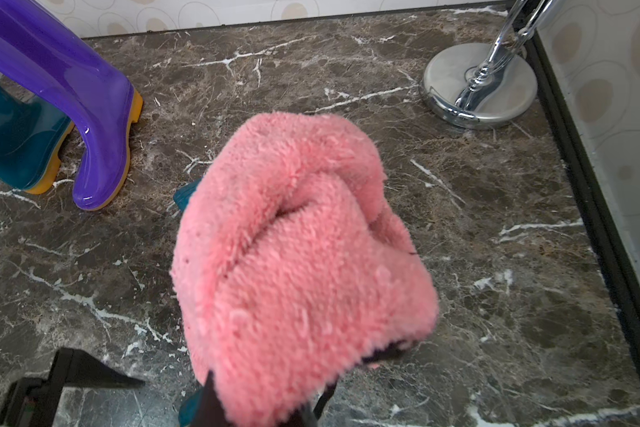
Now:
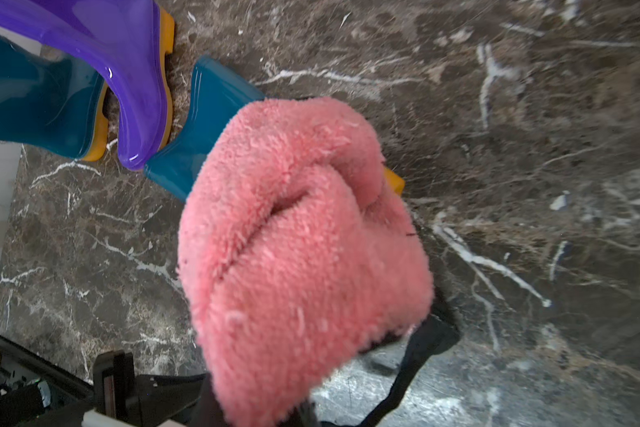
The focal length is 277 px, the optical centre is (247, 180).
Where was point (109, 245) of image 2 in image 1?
[33, 275]
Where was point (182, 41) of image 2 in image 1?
[146, 117]
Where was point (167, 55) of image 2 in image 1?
[132, 123]
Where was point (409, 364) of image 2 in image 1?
hidden
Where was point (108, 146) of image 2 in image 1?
[55, 184]
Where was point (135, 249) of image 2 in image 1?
[63, 280]
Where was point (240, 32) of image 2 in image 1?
[193, 124]
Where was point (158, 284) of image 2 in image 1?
[81, 314]
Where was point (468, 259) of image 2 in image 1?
hidden
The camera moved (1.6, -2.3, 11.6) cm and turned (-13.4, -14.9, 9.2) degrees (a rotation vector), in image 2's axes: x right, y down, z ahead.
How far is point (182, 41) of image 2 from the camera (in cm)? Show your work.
Match in image 1: (146, 117)
Lens distortion: small, but non-square pixels can throw off triangulation
Depth by eye ≈ 42.4 cm
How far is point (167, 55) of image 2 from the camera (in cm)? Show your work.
Match in image 1: (132, 123)
Lens distortion: small, but non-square pixels can throw off triangulation
Depth by eye ≈ 43.5 cm
